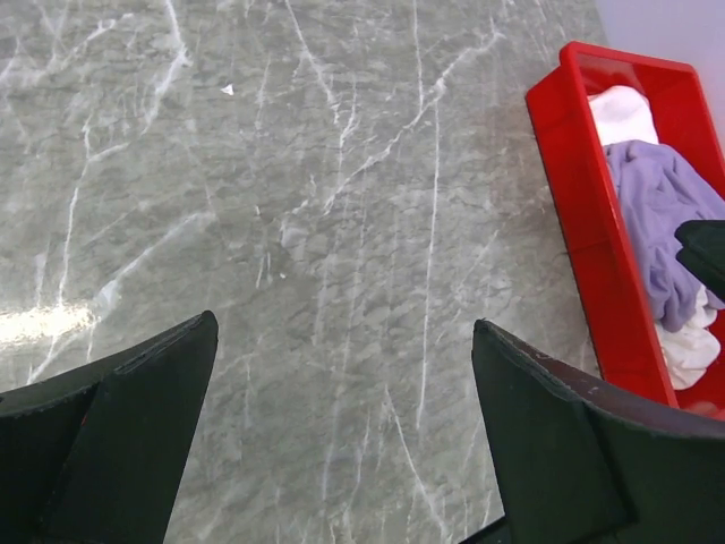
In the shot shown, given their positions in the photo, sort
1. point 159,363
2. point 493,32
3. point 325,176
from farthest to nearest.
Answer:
point 493,32, point 325,176, point 159,363

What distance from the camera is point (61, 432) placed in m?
0.073

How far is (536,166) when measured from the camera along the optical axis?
528 millimetres

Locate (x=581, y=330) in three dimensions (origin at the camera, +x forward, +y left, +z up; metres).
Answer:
(0.508, -0.254, -0.064)

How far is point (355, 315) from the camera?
374 mm

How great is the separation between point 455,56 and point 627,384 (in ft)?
1.346

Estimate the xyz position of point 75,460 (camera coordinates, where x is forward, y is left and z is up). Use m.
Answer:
(0.077, 0.050, -0.033)

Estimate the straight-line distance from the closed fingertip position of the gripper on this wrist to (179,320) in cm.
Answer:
20.1

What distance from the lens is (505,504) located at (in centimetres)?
11.4

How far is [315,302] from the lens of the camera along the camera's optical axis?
36.0 centimetres

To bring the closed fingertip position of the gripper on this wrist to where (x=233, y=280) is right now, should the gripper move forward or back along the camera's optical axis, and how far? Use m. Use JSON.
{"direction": "forward", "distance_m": 0.183}

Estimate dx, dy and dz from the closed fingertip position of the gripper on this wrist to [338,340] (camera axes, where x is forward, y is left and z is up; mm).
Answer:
(213, 13, -36)

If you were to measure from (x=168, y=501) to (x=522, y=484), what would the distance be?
0.089 metres

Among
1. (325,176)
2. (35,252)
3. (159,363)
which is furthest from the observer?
(325,176)

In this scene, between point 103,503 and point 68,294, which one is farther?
point 68,294

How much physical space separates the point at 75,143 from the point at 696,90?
2.450 ft

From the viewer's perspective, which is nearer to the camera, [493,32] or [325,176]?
[325,176]

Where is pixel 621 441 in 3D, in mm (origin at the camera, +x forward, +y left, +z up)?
(64, -38, -24)

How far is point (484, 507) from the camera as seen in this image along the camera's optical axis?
39.8 cm

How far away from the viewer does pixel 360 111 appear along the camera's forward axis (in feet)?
1.376

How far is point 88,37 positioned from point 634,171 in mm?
544

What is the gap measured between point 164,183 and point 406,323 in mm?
227

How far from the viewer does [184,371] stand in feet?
0.399

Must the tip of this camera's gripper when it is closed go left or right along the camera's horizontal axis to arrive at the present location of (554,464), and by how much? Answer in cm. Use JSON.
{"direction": "right", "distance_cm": 4.4}

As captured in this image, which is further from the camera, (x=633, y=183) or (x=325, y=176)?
(x=633, y=183)

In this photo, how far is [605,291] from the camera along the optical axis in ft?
1.581

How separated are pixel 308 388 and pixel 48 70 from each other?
290 mm
